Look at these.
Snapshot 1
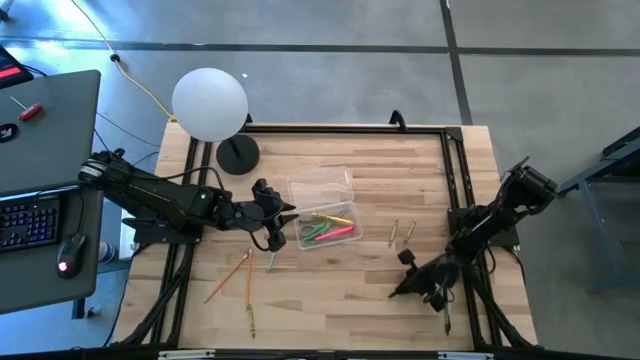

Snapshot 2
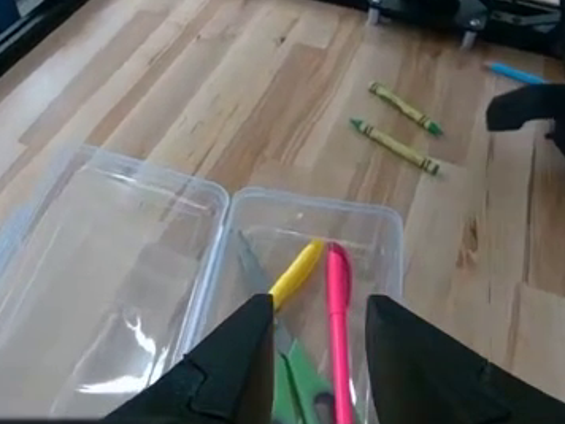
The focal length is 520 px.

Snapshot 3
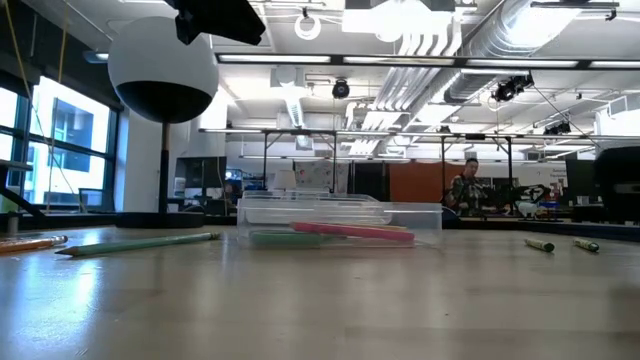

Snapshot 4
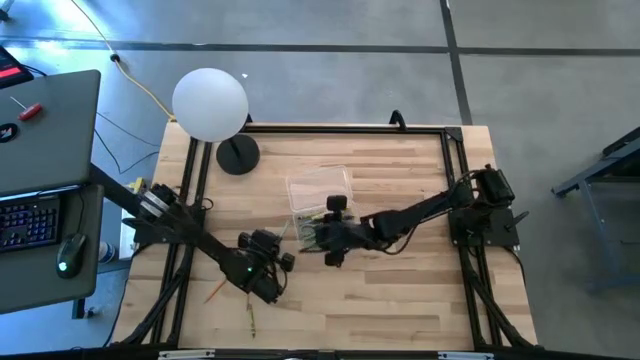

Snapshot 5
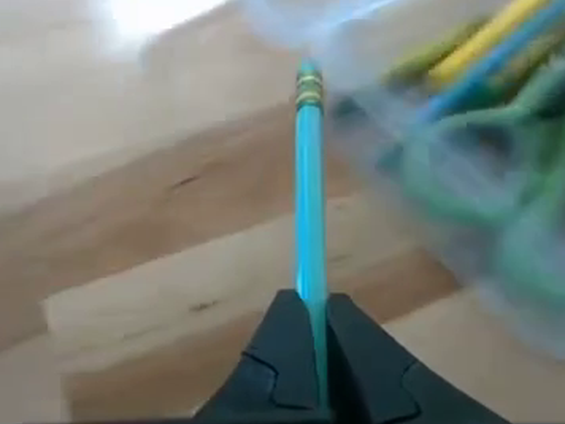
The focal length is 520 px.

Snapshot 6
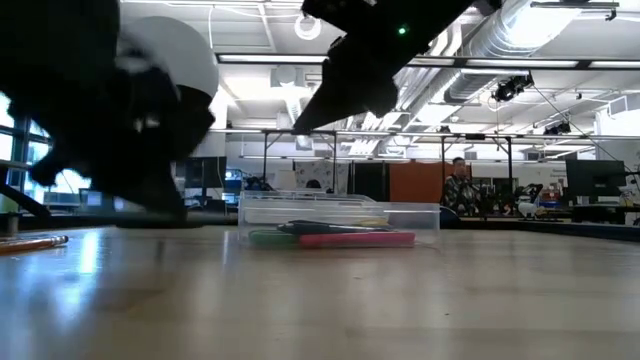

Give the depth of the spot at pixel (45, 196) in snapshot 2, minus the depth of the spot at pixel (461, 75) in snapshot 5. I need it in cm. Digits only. 23.8
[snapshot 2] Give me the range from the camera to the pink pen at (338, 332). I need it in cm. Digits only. 35.3
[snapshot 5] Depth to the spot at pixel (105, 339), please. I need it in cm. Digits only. 14.5
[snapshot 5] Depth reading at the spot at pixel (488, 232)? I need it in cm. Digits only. 17.1
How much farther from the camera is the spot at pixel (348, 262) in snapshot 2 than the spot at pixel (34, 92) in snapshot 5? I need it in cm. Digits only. 20.3
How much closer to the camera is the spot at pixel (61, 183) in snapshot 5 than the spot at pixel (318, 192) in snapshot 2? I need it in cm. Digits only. 27.6
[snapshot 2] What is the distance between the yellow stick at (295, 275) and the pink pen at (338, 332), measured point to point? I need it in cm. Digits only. 5.4
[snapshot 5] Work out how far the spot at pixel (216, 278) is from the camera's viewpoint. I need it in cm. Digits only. 15.9
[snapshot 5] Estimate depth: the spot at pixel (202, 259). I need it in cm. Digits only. 16.2
